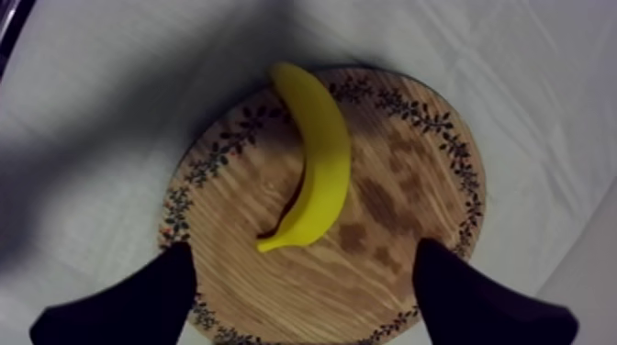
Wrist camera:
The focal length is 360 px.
[request] Is it the yellow banana at 317,175 or the round wooden board at 386,276 that's closer to the camera? Tell me briefly.
[reply] The closer one is the yellow banana.
[request] camera to pixel 364,49 distance pls
Tell me briefly.
[reply] 24.8 centimetres from the camera.
[request] Find the distance between pixel 599,263 and the camera. Tell me briefly.
[reply] Approximately 39.2 centimetres.
[request] I'm checking: pixel 287,170 further than 13 centimetres from the camera? True or false?
[reply] True
